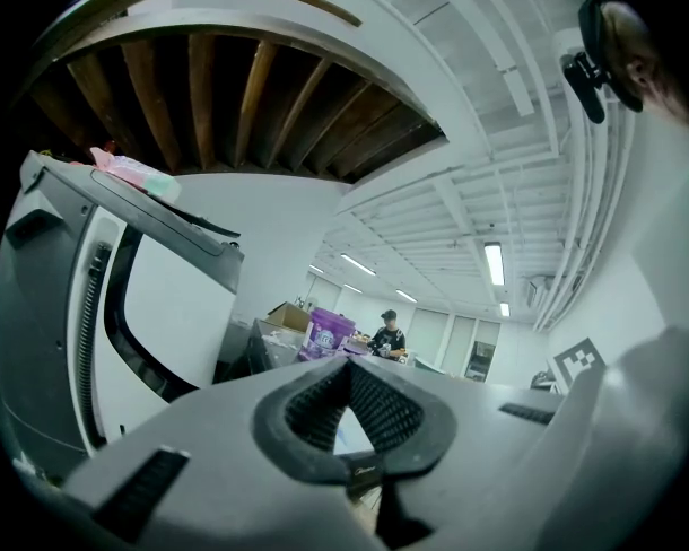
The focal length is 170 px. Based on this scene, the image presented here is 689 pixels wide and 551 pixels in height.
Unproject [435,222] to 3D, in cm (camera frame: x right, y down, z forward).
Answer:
(128.5, -74.2, 217.8)

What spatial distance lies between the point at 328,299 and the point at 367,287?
4.449ft

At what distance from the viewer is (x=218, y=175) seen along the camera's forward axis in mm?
1157

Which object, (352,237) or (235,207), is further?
(352,237)

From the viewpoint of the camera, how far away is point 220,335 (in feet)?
1.256

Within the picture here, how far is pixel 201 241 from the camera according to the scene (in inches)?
12.23

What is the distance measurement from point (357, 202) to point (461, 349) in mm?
5046

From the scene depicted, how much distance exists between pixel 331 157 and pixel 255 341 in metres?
1.562

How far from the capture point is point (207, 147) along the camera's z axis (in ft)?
2.859

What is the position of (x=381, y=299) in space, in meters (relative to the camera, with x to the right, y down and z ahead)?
(1.222, 0.813, 5.572)

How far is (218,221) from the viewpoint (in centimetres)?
123.3

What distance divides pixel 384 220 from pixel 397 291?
9.619 ft

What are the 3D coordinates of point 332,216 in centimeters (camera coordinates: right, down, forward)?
(-14.1, -69.9, 193.4)

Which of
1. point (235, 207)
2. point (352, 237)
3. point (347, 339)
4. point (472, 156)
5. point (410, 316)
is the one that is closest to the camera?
point (347, 339)

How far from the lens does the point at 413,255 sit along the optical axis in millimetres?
3292

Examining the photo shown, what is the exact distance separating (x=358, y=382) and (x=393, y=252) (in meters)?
3.450

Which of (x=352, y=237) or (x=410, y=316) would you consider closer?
(x=352, y=237)

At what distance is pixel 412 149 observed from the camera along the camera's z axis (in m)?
1.265

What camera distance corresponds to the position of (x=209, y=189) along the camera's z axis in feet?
3.734

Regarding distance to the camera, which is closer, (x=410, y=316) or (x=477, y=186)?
(x=477, y=186)

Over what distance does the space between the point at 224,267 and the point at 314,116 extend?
1.164 meters

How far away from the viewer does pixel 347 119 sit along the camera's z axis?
3.113 ft

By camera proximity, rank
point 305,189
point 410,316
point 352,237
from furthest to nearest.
point 410,316, point 352,237, point 305,189
